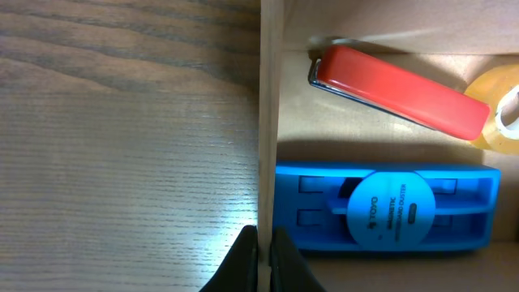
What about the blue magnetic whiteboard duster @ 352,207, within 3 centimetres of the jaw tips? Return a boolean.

False

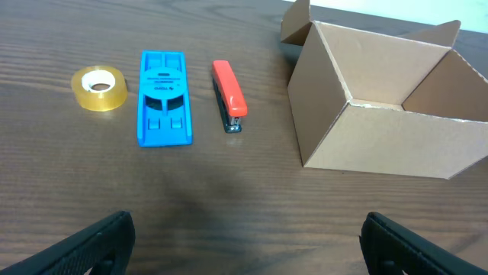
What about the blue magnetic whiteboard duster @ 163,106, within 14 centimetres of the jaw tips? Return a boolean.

False

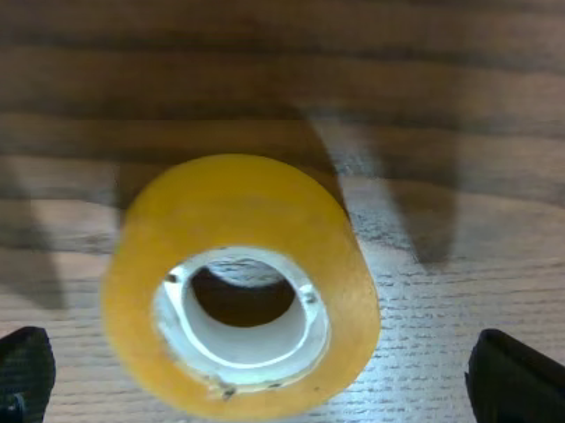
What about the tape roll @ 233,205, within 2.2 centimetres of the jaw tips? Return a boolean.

False

